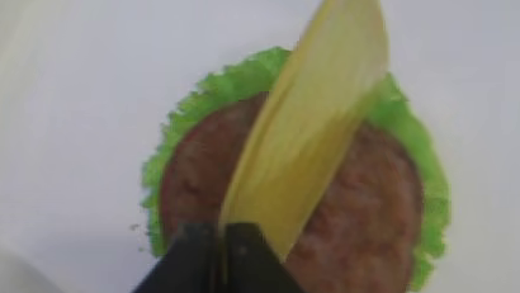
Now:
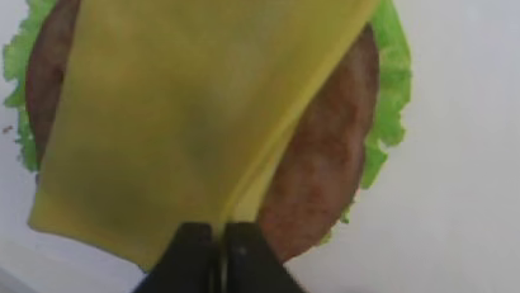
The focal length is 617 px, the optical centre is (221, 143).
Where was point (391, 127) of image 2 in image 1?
[434, 242]
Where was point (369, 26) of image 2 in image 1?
[417, 164]
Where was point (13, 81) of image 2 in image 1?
[148, 188]
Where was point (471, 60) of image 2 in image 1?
[501, 195]
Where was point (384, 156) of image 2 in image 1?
[431, 266]
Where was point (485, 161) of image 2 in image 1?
[514, 277]
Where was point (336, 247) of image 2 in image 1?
out of view
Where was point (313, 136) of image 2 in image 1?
[373, 243]
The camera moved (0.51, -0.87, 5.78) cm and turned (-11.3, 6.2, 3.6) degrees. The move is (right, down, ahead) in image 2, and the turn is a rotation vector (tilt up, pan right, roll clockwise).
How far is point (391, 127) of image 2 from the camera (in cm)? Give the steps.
Match in image 1: (434, 242)
Lens distortion: small
Without the rotation = (434, 242) rotated by (11.3, -6.2, -3.6) degrees = (362, 107)
Disparity in x = 362 - 391 = -29 px
Pixels from centre = 362 - 221 = 141 px
Depth = (focal length * move right - pixels from centre * move ahead) / disparity = (617 * 0.51 - 141 * 5.78) / (-29) = (314.67 - 814.98) / (-29) = -500.31 / (-29) = 17.3 cm
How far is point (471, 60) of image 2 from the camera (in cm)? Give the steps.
Match in image 1: (501, 195)
Lens distortion: small
Without the rotation = (501, 195) rotated by (11.3, -6.2, -3.6) degrees = (424, 58)
Disparity in x = 424 - 471 = -47 px
Pixels from centre = 424 - 221 = 203 px
Depth = (focal length * move right - pixels from centre * move ahead) / disparity = (617 * 0.51 - 203 * 5.78) / (-47) = (314.67 - 1173.34) / (-47) = -858.67 / (-47) = 18.3 cm
